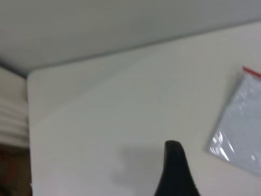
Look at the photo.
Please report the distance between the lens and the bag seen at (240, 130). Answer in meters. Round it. 0.61 m or so.
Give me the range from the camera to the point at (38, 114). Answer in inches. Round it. The camera is 27 in from the point at (38, 114).
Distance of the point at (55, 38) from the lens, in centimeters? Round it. Roughly 60 cm.
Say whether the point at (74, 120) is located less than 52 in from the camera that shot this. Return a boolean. True
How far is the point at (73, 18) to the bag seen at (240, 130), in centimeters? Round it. I get 47 cm.
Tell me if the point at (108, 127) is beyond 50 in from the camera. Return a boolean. False
